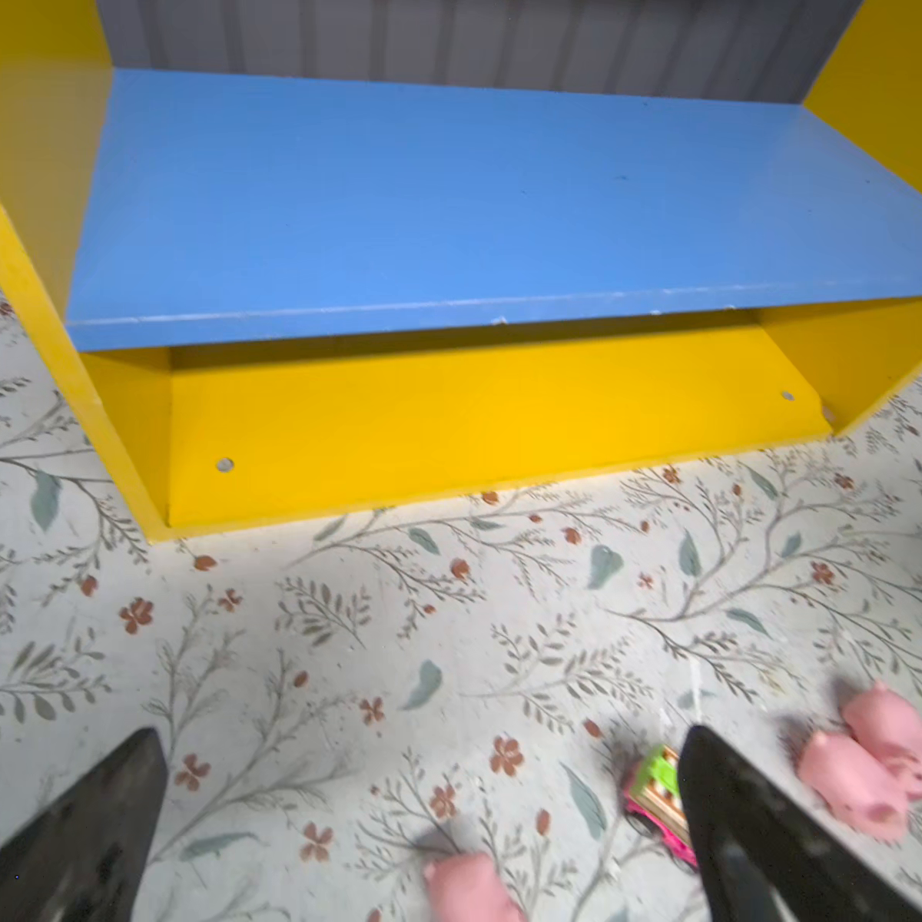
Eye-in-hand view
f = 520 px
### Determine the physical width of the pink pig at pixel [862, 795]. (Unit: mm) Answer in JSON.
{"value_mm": 31}

